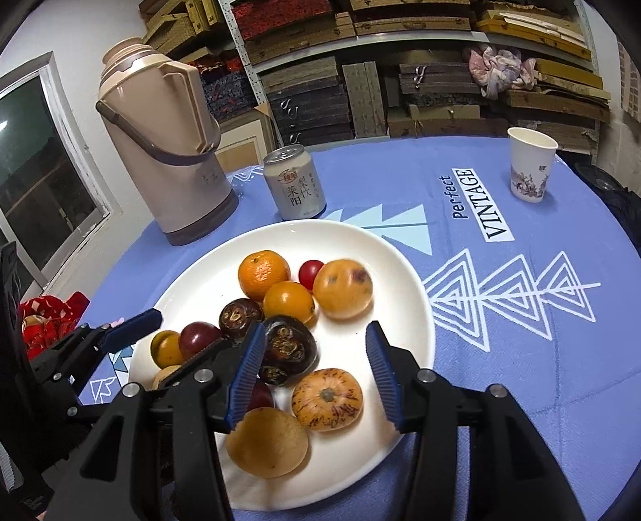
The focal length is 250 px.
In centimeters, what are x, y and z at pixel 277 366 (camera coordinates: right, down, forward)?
(-2.7, 6.7, 14.9)

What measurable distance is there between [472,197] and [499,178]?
3.16 inches

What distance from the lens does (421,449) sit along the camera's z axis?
41 millimetres

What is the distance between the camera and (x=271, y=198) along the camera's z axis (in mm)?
400

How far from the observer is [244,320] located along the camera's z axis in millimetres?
188

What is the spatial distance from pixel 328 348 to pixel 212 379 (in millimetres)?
119

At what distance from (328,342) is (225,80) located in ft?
4.874

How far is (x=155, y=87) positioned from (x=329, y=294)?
37.2 cm

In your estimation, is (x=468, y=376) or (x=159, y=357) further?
(x=159, y=357)

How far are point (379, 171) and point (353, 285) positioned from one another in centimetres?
27.0

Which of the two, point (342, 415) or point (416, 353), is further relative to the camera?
point (416, 353)

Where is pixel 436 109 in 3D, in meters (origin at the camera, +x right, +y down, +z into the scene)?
(0.537, -0.696, 0.922)

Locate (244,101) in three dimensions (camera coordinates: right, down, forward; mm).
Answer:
(-410, -871, 1141)

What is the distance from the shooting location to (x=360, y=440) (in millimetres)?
114

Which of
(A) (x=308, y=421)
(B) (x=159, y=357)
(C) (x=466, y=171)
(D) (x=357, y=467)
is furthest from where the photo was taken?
(C) (x=466, y=171)

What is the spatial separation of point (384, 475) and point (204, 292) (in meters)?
0.238

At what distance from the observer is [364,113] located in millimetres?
1074

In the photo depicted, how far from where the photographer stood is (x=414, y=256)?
232 mm

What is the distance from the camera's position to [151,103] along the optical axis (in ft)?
0.813

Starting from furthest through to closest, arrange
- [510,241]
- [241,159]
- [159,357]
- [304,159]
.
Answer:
[241,159] → [304,159] → [510,241] → [159,357]

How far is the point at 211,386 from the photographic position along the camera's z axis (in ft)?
0.223

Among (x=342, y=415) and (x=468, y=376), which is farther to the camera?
(x=468, y=376)

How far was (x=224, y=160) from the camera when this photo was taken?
1.249m
